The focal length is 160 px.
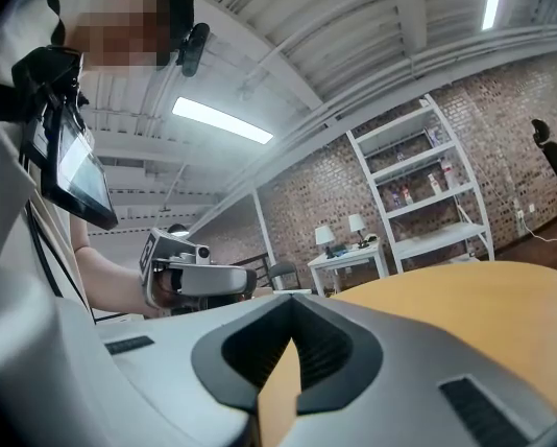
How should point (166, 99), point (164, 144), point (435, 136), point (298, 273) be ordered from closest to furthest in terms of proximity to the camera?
point (435, 136), point (166, 99), point (164, 144), point (298, 273)

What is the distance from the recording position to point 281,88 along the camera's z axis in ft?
5.25

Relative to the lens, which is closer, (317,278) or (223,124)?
(223,124)

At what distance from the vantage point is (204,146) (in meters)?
2.30

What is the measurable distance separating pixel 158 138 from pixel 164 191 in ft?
5.39

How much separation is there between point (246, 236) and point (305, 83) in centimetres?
298.0

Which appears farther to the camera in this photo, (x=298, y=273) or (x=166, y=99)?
(x=298, y=273)

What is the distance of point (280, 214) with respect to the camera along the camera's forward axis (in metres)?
2.85

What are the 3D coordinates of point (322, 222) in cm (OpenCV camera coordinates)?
(67.9, -0.3, 235.0)

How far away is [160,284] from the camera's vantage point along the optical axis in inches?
6.52

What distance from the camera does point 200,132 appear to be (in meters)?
1.97

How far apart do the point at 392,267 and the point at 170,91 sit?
3.43 m

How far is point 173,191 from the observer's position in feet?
10.64

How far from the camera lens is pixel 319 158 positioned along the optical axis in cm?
225.6

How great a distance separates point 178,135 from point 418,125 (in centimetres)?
309.4

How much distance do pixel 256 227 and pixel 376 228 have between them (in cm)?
225.1

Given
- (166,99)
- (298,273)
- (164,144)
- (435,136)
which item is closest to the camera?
(435,136)

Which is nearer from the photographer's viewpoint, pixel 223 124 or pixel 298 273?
pixel 223 124

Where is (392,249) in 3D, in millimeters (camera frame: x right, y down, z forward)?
(1070, 261, 1259)

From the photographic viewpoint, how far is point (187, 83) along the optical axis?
121.0cm

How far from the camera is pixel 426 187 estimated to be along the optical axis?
1407mm

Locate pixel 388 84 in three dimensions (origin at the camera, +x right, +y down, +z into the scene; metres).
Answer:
(1.369, -1.777, 1.270)

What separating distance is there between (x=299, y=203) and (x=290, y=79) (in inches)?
69.30
